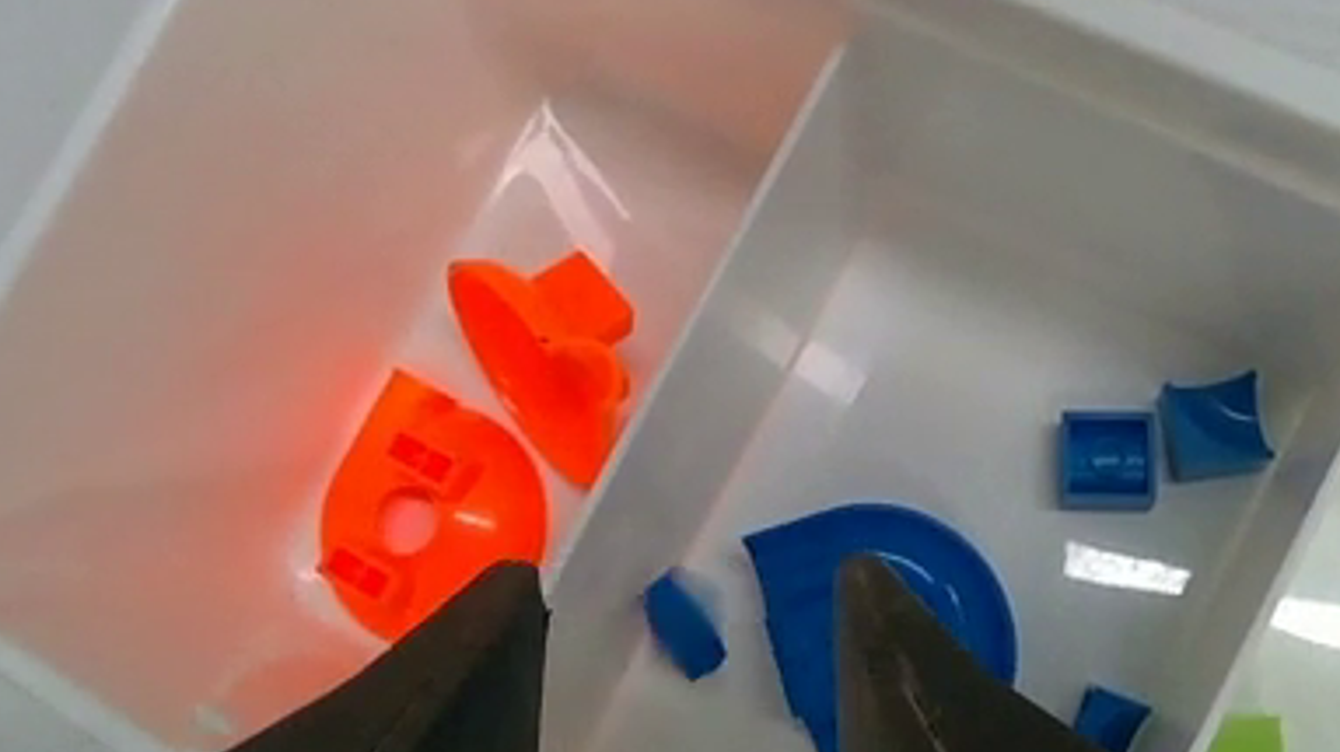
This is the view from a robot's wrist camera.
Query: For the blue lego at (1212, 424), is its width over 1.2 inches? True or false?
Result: False
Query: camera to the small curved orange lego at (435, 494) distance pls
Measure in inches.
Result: 10.2 inches
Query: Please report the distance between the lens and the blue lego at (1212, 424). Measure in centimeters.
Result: 23.4 centimeters
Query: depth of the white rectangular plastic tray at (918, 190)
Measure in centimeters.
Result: 24.0 centimeters
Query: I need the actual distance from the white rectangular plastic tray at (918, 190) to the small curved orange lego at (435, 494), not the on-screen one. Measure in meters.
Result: 0.104 meters
